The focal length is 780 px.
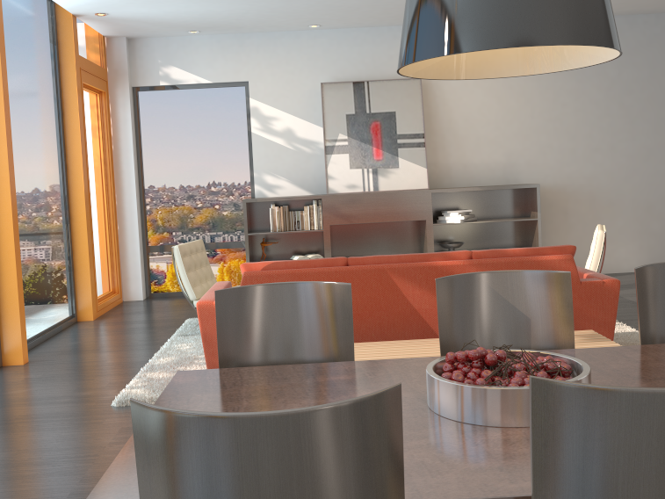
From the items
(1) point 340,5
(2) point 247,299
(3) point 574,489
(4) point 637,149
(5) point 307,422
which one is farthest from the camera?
(4) point 637,149

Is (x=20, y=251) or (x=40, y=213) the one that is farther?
(x=40, y=213)

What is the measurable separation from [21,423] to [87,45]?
17.7ft

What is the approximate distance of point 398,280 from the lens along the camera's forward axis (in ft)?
15.5

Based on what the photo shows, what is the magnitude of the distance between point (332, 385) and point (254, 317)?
0.54 m

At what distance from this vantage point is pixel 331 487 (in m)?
1.28

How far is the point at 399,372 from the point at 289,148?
23.6ft

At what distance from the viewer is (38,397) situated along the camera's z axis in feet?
16.9

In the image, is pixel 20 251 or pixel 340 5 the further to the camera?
pixel 340 5

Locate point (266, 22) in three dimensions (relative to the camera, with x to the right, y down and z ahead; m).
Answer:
(-0.75, -2.57, 8.73)

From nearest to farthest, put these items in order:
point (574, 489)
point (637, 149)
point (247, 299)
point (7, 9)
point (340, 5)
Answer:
1. point (574, 489)
2. point (247, 299)
3. point (7, 9)
4. point (340, 5)
5. point (637, 149)

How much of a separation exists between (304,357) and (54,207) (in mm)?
5580

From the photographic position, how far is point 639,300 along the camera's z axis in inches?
107

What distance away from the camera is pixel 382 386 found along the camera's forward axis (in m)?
2.31

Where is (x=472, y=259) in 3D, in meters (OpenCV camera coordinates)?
(0.85, 0.06, 4.73)

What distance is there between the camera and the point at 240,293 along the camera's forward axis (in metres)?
2.77

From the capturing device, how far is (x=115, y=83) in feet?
30.1

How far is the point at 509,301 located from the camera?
2.82 m

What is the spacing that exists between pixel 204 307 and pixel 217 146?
16.6ft

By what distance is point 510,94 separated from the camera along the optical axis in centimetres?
945

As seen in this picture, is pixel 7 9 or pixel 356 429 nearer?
pixel 356 429

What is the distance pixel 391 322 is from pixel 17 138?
12.9 ft

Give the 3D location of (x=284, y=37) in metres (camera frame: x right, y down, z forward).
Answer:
(-0.58, -2.56, 9.32)
